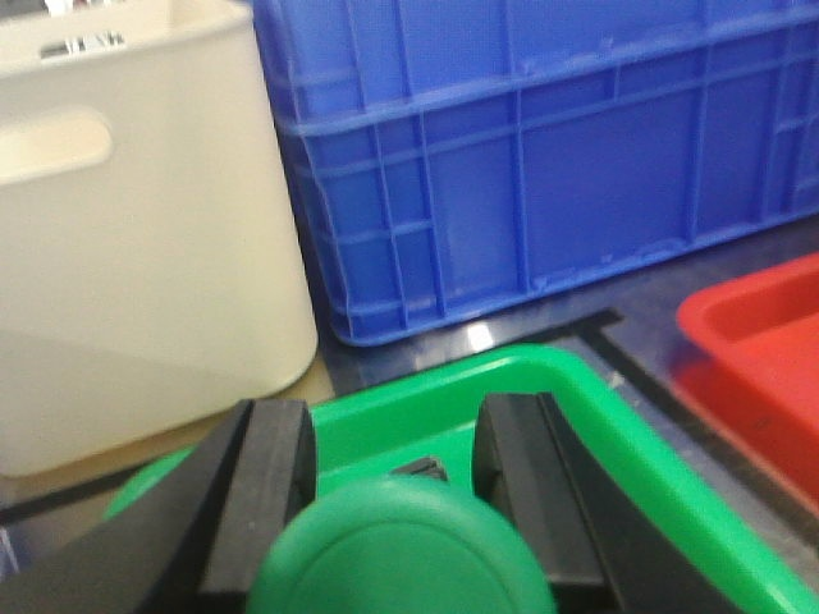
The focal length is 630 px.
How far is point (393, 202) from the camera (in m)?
0.400
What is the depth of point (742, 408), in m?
0.334
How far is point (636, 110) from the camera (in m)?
0.422
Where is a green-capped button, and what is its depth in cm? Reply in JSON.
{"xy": [398, 554], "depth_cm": 7.7}
